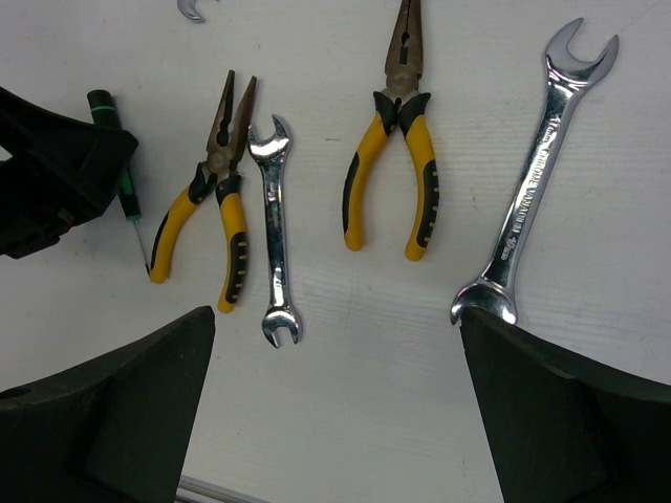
- If someone looked at this image through the back of the sheet, on which side of the smaller pliers at [226, 147] would they see the long-nose pliers at [399, 104], right or left?
1. right 2. left
- 2
- If objects are stored in an array ordered by image column, with index 0 at the left, which gets the last index: the long-nose pliers at [399, 104] or the smaller pliers at [226, 147]?
1. the smaller pliers 2. the long-nose pliers
- 2
